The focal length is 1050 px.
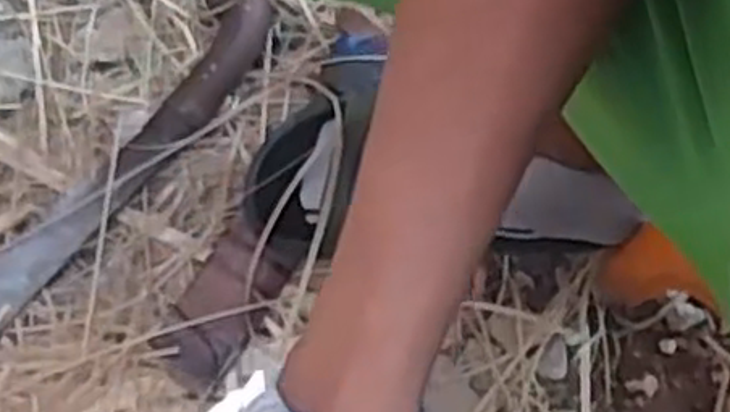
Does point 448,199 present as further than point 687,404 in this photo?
No

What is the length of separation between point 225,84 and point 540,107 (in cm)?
45.2

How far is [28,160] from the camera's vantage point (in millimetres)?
781

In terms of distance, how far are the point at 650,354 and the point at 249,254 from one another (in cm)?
29.7

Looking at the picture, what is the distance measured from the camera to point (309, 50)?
2.664 feet

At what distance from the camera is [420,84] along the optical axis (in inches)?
14.48

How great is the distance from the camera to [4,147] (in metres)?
0.774

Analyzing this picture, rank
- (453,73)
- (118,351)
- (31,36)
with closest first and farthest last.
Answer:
(453,73), (118,351), (31,36)

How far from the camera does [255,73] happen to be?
0.810 metres

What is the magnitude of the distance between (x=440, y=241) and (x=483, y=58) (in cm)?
6.6

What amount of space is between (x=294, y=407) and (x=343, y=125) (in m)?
0.360

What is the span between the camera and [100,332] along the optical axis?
747 mm

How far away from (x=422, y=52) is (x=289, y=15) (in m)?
0.469

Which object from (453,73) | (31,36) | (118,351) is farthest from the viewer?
(31,36)

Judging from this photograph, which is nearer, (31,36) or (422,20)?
(422,20)

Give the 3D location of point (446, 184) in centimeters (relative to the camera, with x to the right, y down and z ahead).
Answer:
(2.9, -0.7, 36.7)

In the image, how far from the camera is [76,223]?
0.767 meters

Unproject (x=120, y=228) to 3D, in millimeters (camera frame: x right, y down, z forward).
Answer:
(-172, 15, 769)

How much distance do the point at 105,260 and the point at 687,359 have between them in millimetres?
421

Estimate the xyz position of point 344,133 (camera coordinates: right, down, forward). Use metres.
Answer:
(-0.013, -0.050, 0.722)

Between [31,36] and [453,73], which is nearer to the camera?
[453,73]

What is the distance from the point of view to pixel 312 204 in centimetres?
71.4

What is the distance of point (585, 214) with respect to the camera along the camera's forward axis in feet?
2.268
